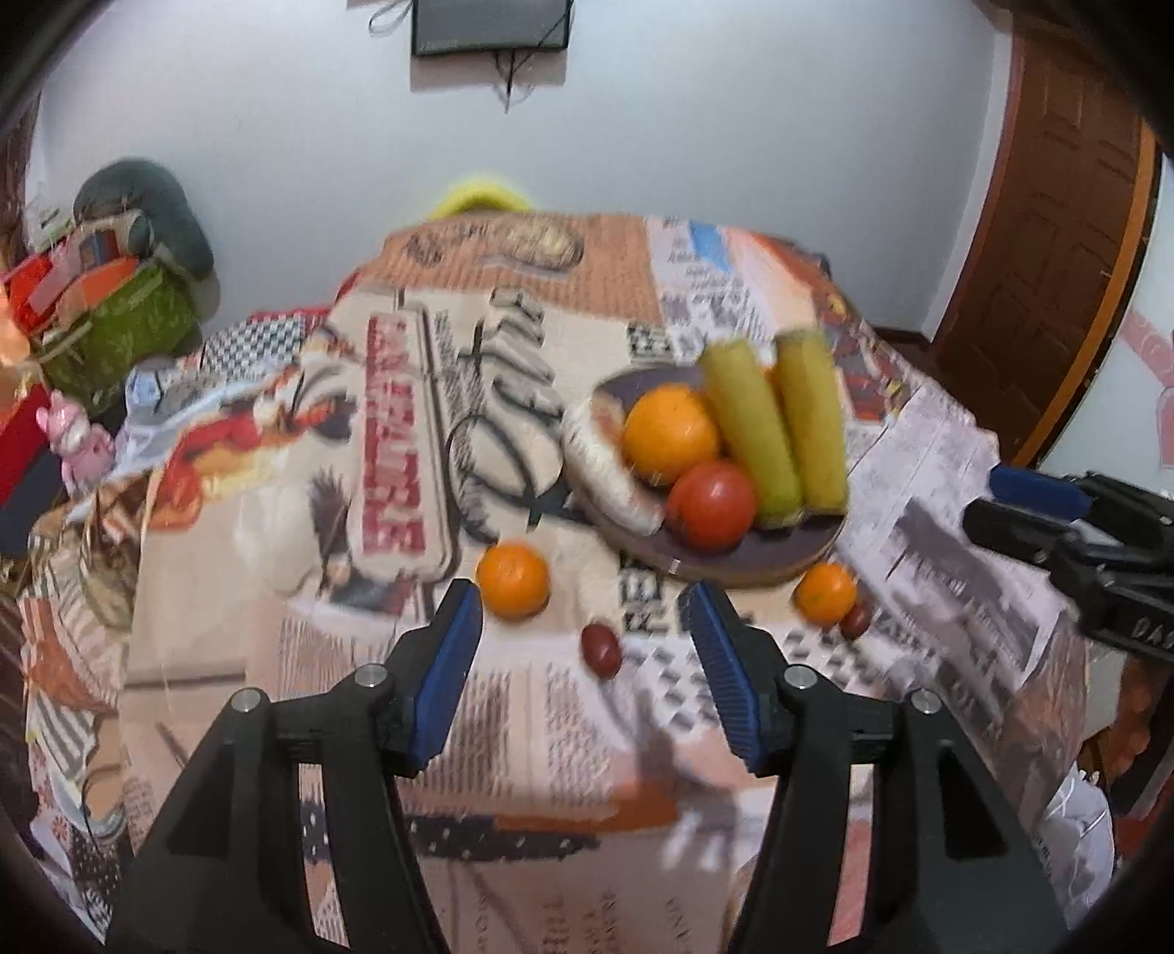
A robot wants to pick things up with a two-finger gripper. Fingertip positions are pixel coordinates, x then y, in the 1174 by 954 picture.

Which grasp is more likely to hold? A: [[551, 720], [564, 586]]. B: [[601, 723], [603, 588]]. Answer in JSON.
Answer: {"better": "B", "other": "misses"}

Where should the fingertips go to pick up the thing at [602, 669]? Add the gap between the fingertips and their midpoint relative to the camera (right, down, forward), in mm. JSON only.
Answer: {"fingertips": [[559, 663], [640, 641]], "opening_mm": 41, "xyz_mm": [6, 86, 205]}

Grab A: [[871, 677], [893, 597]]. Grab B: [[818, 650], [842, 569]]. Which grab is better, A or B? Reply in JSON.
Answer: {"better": "B", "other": "misses"}

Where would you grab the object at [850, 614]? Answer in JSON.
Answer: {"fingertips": [[791, 622], [864, 584]]}

